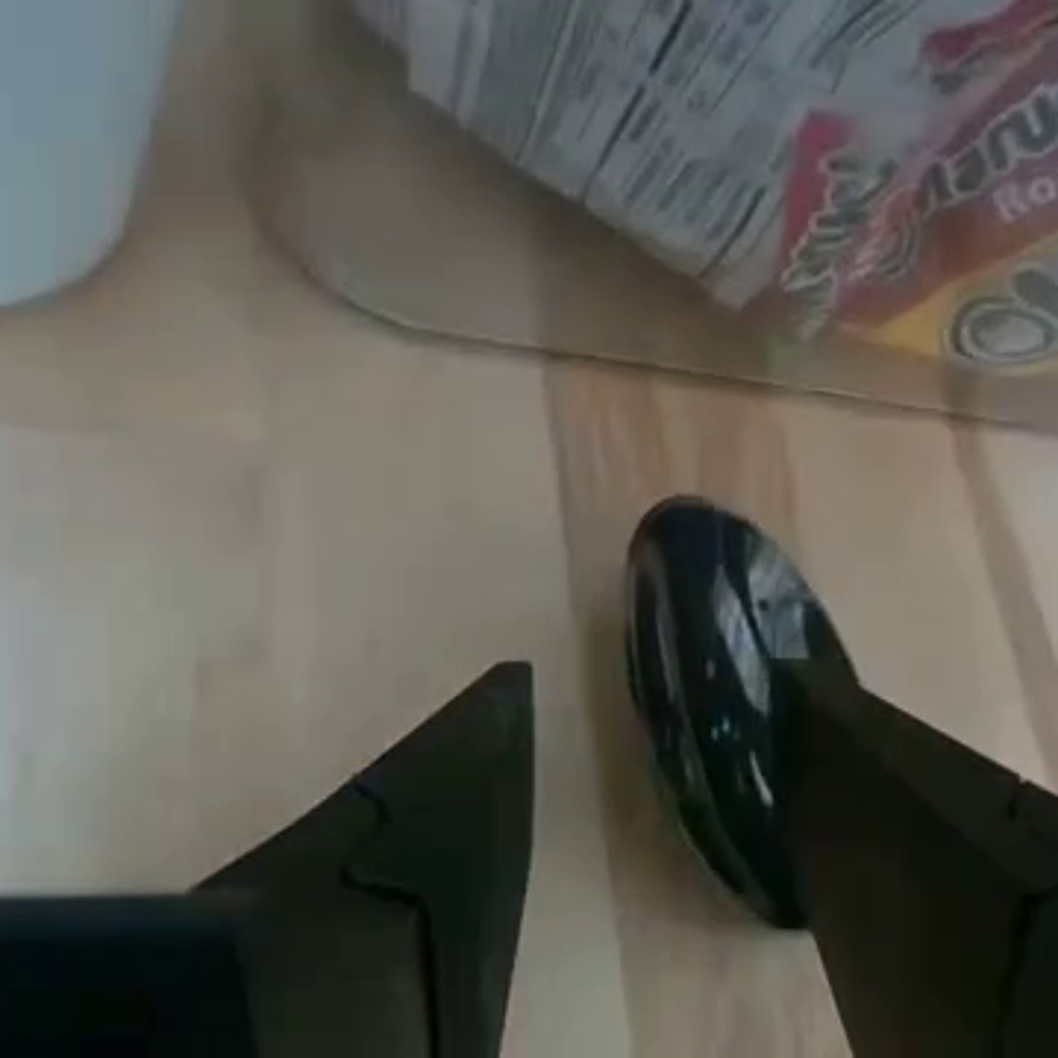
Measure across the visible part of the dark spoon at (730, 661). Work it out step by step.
Physical span ~ 4.7 cm
Endpoints: (730, 512), (730, 886)
Span in pixels = 886 - 512 = 374 px
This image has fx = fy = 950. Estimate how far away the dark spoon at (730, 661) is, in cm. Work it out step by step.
Depth = focal length * physical span / span in pixels = 950 * 4.7 / 374 = 11.9 cm
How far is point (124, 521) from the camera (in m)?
0.121
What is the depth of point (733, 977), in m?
0.137
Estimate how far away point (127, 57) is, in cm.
9.4
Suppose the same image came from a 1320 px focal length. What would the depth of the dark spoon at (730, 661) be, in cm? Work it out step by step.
Depth = focal length * physical span / span in pixels = 1320 * 4.7 / 374 = 16.6 cm
